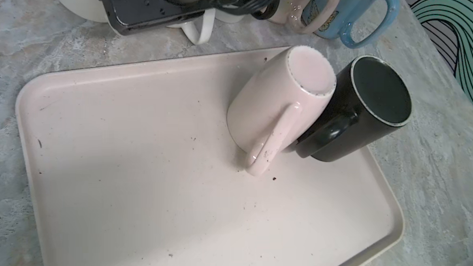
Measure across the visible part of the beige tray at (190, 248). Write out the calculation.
Physical span ≈ 38.6 cm
Opposite edges: (39, 240), (384, 177)
Span in the image = sqrt((384 - 39)^2 + (240 - 177)^2) = 351 px
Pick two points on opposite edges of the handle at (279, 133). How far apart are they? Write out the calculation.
Physical span ≈ 7.7 cm
Opposite edges: (248, 172), (301, 107)
Span in the image = sqrt((301 - 248)^2 + (172 - 107)^2) = 84 px
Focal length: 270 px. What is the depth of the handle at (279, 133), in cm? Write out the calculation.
Depth = focal length * physical span / span in the image = 270 * 7.7 / 84 = 24.8 cm
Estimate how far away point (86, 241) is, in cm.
22.7
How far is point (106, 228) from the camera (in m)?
0.235
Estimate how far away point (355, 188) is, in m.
0.343
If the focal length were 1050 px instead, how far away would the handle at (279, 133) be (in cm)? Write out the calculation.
Depth = focal length * physical span / span in the image = 1050 * 7.7 / 84 = 96.2 cm
